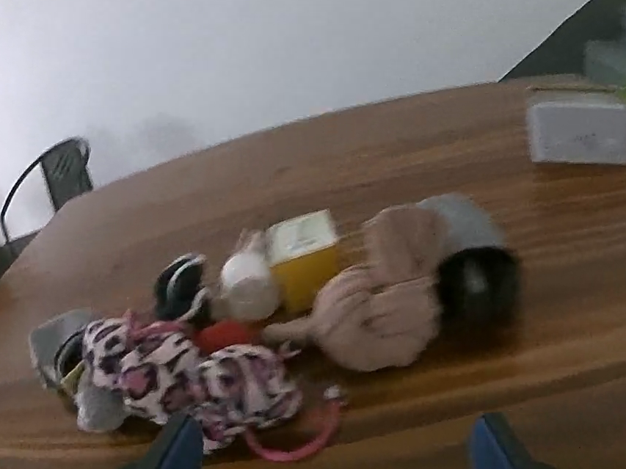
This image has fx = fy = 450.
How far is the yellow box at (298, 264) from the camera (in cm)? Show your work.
Actual size ≈ 4.6 cm
Edge pixels: (272, 273), (340, 252)
Size in pixels = sqrt((340 - 272)^2 + (273 - 252)^2) = 71 px
Distance = focal length * actual size / size in pixels = 450 * 4.6 / 71 = 29.2 cm
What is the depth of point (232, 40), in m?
1.62
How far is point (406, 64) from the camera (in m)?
1.64
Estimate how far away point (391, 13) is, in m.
1.50
